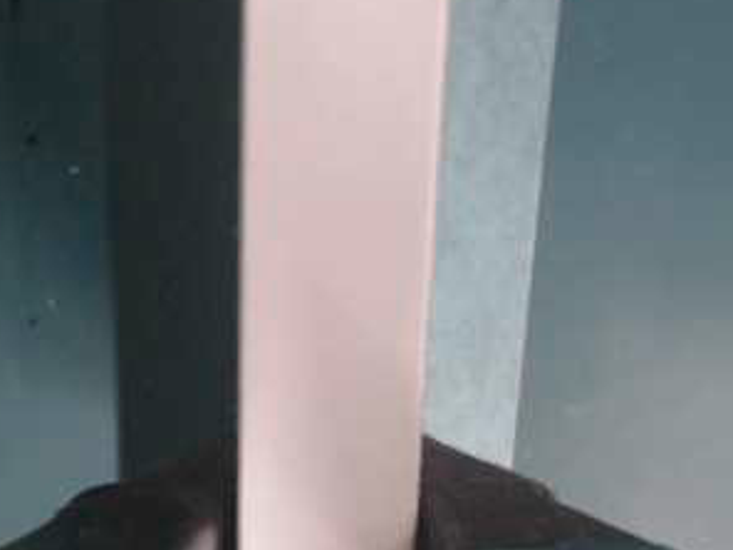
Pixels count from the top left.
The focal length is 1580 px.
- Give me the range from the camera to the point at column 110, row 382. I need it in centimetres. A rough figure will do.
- The camera is 19 cm from the point at column 110, row 382.
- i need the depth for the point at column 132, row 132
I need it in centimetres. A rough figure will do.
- Maybe 18 cm.
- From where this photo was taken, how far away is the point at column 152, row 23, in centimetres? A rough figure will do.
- 17 cm from the camera.
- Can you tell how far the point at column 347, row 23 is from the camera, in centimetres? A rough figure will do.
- That's 12 cm.
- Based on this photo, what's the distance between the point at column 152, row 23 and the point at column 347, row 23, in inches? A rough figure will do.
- approx 2 in
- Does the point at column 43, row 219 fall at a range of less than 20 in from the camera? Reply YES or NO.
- YES.
